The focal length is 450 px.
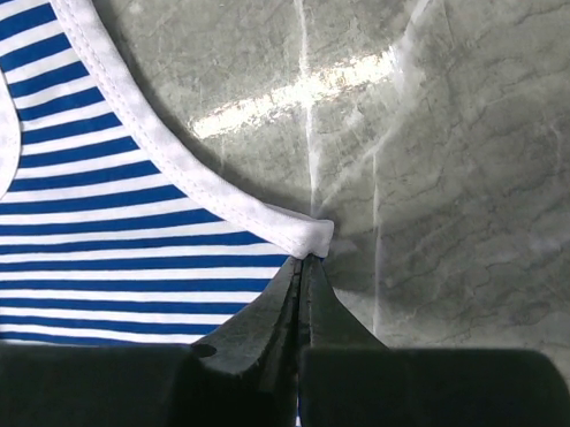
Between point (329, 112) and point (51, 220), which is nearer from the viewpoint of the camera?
point (329, 112)

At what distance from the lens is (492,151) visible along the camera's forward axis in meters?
0.115

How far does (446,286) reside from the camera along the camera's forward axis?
0.437ft

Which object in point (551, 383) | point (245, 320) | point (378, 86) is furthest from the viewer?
point (378, 86)

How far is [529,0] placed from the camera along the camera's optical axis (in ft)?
0.330

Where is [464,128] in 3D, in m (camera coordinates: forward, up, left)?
(0.116, 0.023, -0.048)

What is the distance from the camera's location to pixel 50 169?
0.603 ft

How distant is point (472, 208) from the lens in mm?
122

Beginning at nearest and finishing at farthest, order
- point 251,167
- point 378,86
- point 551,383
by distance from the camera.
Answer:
point 551,383
point 378,86
point 251,167

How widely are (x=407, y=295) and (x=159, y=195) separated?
0.301 ft

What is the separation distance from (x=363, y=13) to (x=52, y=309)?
187 millimetres

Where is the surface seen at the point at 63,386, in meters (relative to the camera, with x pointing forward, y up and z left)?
(0.033, -0.012, 0.016)

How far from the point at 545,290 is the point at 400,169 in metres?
0.053

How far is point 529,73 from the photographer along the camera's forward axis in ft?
0.346

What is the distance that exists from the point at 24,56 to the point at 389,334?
0.160 metres

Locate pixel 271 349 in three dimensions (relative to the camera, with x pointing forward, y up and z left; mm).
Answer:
(78, -23, 2)

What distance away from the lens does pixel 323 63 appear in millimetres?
127

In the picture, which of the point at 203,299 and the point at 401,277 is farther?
the point at 203,299

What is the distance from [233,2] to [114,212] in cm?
9.0

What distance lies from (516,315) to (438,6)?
0.089 m

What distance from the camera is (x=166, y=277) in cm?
17.7

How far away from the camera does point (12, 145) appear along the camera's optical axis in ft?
0.617

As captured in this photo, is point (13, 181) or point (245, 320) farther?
point (13, 181)
